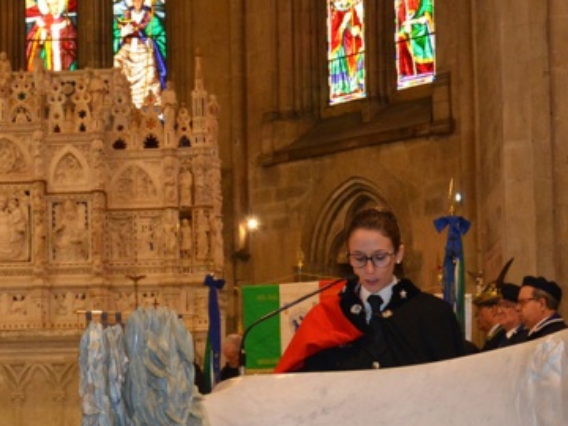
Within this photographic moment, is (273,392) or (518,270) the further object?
(518,270)

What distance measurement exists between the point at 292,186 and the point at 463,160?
9.13 feet

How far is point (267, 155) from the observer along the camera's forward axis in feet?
60.9

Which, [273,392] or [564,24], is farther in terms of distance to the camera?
[564,24]

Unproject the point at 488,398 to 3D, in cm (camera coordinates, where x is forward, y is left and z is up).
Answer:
(318, -45, -40)

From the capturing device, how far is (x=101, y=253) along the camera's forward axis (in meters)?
12.5

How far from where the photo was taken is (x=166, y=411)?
3.27 m

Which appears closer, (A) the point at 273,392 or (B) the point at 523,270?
(A) the point at 273,392

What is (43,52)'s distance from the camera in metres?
19.7

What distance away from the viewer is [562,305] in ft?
34.3

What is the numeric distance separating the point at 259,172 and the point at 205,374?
298 inches

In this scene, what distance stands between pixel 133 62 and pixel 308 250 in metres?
3.92

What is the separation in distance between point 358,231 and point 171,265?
8.56 metres

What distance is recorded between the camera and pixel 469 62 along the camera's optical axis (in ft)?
53.4

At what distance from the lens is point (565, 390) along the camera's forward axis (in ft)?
9.79

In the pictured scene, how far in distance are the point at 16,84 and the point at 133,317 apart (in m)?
9.77

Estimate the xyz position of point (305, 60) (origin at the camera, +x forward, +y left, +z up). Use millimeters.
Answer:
(18543, -265, 1888)

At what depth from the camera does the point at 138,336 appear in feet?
10.9

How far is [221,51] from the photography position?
1924cm

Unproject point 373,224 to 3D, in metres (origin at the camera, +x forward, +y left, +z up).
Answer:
(4.19, -0.25, -0.03)

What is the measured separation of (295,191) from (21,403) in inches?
255
